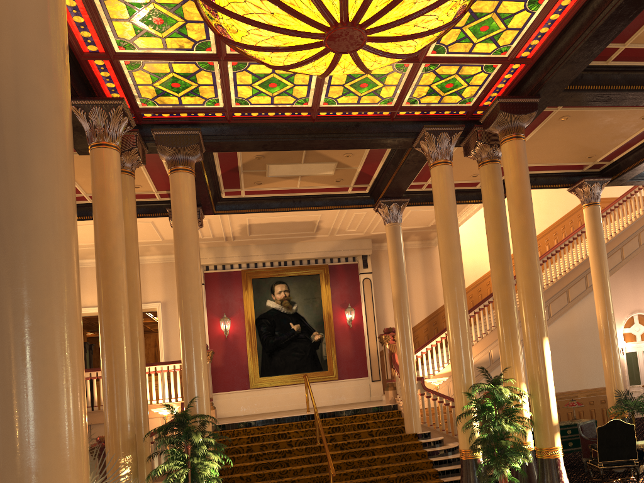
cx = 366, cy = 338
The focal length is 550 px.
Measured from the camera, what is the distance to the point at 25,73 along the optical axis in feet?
7.05

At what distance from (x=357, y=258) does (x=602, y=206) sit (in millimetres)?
8710

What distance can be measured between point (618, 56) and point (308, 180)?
18.9 feet

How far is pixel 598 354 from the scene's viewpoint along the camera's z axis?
543 inches

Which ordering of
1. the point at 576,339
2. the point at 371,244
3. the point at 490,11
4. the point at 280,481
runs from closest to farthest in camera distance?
the point at 490,11, the point at 280,481, the point at 576,339, the point at 371,244

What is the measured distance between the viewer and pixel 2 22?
2137mm

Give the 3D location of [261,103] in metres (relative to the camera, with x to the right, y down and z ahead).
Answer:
(-1.52, -3.35, 7.78)

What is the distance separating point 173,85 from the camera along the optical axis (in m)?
7.11

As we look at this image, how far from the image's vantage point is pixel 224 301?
1567 centimetres

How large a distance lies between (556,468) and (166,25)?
7293mm

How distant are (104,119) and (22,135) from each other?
5.41 metres

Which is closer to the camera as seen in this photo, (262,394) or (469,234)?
(262,394)

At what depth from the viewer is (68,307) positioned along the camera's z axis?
2.18 metres

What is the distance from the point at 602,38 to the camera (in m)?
6.60

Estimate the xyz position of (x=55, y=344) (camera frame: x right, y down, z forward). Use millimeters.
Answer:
(-1194, 21, 2107)

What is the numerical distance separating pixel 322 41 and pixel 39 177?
4328mm

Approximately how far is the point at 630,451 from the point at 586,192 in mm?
5842

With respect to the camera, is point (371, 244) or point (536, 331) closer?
point (536, 331)

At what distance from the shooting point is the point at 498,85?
7999 mm

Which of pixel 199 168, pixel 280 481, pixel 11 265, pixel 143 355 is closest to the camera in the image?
pixel 11 265

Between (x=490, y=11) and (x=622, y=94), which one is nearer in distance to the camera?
(x=490, y=11)

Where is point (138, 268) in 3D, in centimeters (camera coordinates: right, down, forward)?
(-319, -99, 764)

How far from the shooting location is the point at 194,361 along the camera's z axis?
7.55 m
